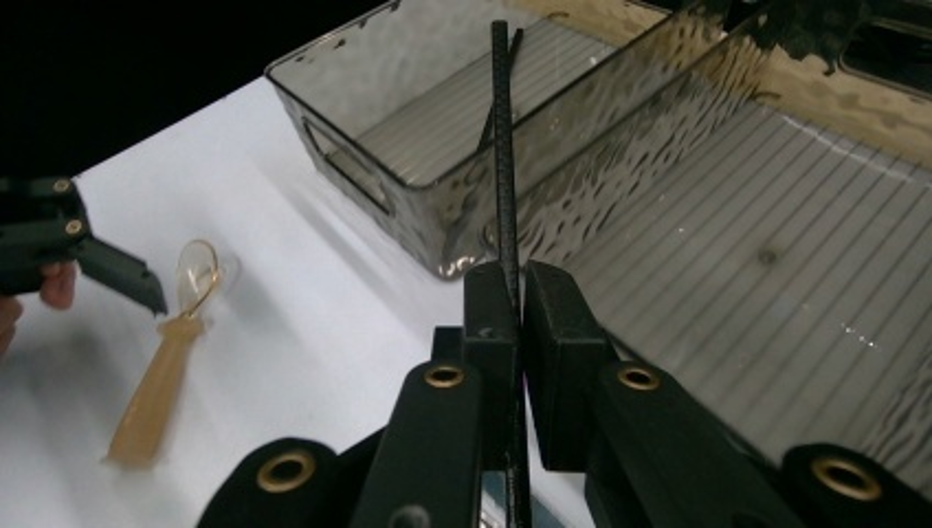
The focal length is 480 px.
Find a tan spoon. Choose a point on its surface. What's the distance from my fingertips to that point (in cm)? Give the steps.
Where the fingertips would meet: at (503, 301), depth ≈ 11.2 cm
Tan spoon: at (165, 364), depth ≈ 24.9 cm
Forward = object depth − fingertip depth = 24.9 − 11.2 = 13.7 cm
Right of the fingertips ≈ -16.6 cm
Down from the fingertips ≈ 4.3 cm
Straight-line distance = √(forward² + right² + down²) = √(13.7² + (-16.6)² + 4.3²) = 21.9 cm
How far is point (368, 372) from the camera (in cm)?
24.3
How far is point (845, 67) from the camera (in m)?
0.28
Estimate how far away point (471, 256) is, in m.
0.26
